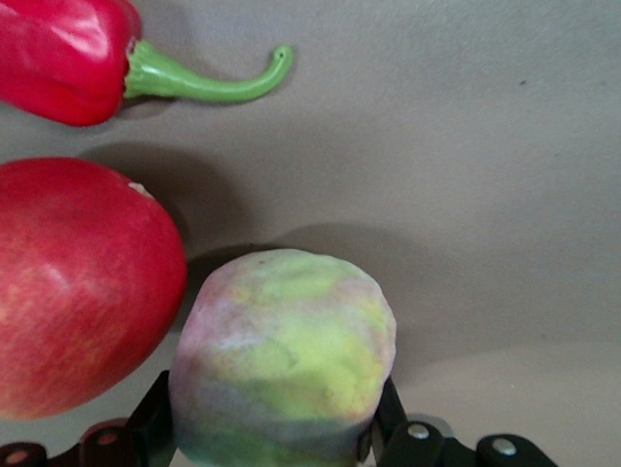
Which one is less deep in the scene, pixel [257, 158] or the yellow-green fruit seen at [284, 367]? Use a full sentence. Weighing pixel [257, 158] against the yellow-green fruit seen at [284, 367] for camera distance, the nearer is the yellow-green fruit seen at [284, 367].
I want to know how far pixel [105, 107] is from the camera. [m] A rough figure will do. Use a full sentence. Pixel [105, 107] appears at a camera distance of 0.13m.
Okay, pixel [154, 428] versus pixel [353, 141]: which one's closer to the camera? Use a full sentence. Of pixel [154, 428] and pixel [353, 141], nearest the camera position is pixel [154, 428].
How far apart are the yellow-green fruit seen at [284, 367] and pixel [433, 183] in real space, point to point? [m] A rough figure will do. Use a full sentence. From the yellow-green fruit seen at [284, 367] to pixel [433, 183] it is 0.08m.
